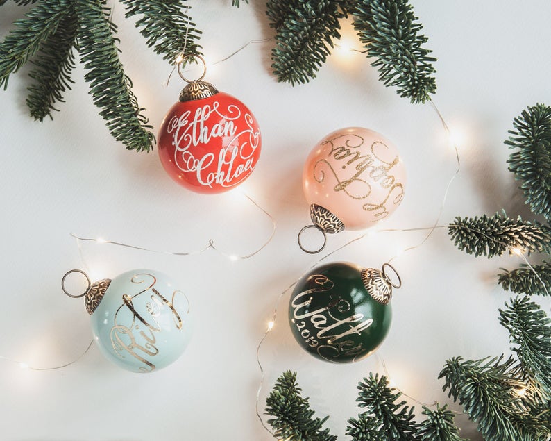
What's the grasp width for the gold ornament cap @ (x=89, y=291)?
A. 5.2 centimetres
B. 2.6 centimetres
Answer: B
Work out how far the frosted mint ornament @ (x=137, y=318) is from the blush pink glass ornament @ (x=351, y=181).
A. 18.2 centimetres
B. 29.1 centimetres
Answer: A
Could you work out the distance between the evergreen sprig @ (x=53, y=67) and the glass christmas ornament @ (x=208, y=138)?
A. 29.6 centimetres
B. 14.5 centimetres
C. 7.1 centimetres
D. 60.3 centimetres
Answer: B
